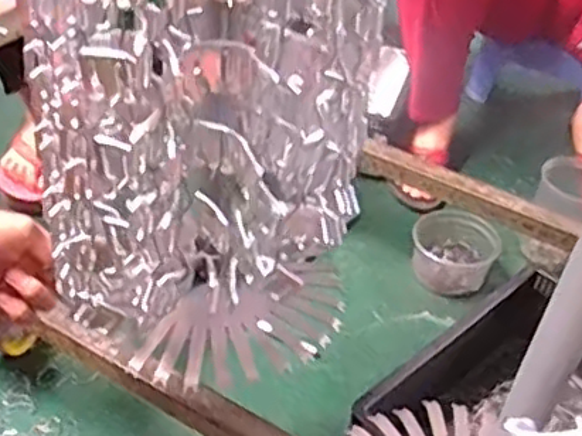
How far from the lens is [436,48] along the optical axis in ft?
4.032

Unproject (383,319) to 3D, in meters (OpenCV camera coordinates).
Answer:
(0.120, 0.132, 1.066)

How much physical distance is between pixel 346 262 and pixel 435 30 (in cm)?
37.8

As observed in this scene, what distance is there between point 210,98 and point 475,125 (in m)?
1.175

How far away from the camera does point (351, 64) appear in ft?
1.630

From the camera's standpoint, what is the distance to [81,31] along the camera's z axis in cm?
42.7

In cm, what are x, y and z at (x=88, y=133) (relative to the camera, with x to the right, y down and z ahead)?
(-11.7, -4.9, 46.9)

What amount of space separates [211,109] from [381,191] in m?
0.827

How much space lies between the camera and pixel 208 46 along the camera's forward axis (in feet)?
1.326

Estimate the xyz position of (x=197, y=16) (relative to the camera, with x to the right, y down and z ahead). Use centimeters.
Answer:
(-4.5, -9.8, 39.7)

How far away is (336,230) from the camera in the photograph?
0.561m

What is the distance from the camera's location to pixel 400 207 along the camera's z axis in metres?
1.234

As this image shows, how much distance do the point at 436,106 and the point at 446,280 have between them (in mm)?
318

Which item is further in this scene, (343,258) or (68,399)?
(343,258)

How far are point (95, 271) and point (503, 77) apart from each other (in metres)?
1.147

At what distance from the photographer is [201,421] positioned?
721 mm

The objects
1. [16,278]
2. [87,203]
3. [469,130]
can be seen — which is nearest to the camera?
[87,203]

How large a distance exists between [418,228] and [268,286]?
0.614 metres

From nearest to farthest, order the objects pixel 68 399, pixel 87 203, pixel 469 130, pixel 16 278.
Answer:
pixel 87 203
pixel 16 278
pixel 68 399
pixel 469 130

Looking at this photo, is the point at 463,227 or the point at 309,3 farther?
the point at 463,227

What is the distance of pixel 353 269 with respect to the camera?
1.119 m

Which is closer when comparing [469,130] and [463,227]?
[463,227]

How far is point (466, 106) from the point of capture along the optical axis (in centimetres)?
154.0
